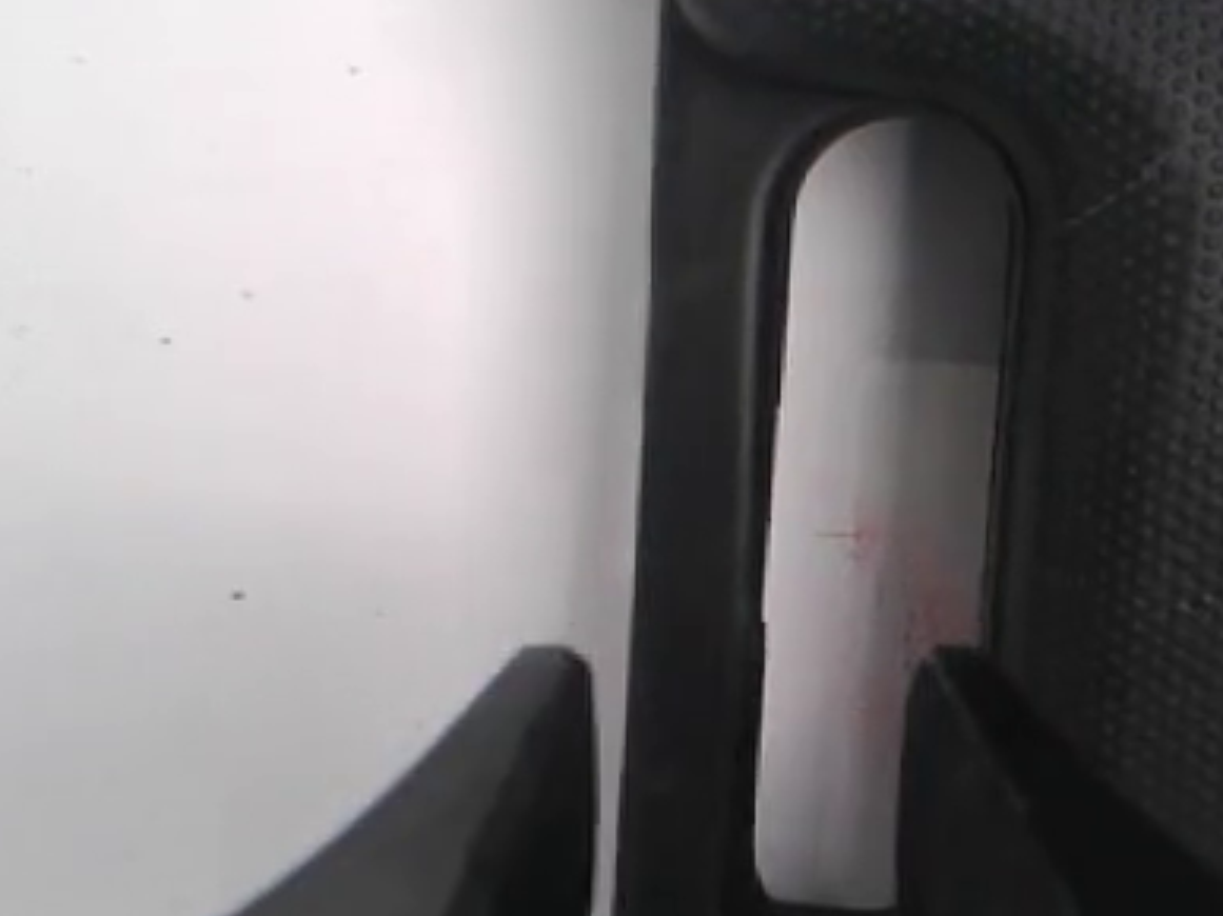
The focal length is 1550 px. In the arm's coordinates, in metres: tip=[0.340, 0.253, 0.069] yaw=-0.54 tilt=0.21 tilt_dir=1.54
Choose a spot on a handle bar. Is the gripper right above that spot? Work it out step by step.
Handle bar: at (690, 437)
Where the gripper would land: (779, 649)
Offset right in the picture ≈ -0.010 m
Offset up in the picture ≈ 0.023 m
Picture right, in the arm's axes = (cos(yaw), sin(yaw)) = (cos(-0.54), sin(-0.54)) = (0.858, -0.514)
Picture up, in the arm's axes = (-sin(yaw), cos(yaw)) = (0.514, 0.858)
Move = offset right · picture right + offset up · picture up = -0.010 · (0.858, -0.514) + 0.023 · (0.514, 0.858) = (0.003, 0.025) m
New position = tip + move = (0.340, 0.253) + (0.003, 0.025) = (0.343, 0.278) m
Length of the move = √(0.003² + 0.025²) = 0.025 m
Lined up (within 0.02 m)? 0.025 ≥ 0.02, so no
